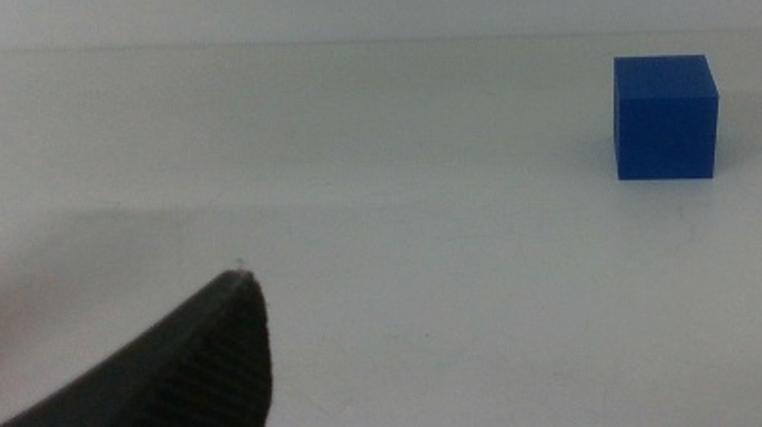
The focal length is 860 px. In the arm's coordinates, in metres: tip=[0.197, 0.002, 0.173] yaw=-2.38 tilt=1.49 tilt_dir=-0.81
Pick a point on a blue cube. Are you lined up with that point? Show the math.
Blue cube: pixel (667, 116)
Going straight down, the gripper lands: below the image
Error right in the image ≈ 0.080 m
Error up in the image ≈ 0.300 m
Image right, in the arm's axes = (cos(yaw), sin(yaw)) = (cos(-2.38), sin(-2.38)) = (-0.724, -0.690)
Image up, in the arm's axes = (-sin(yaw), cos(yaw)) = (0.690, -0.724)
Move = error right × image right + error up × image up = 0.080 × (-0.724, -0.690) + 0.300 × (0.690, -0.724) = (0.149, -0.272) m
Goal = tip + move = (0.197, 0.002) + (0.149, -0.272) = (0.346, -0.270) m
Distance to move = √(0.149² + (-0.272)²) = 0.310 m
Lined up (within 0.02 m)? 0.310 ≥ 0.02, so no
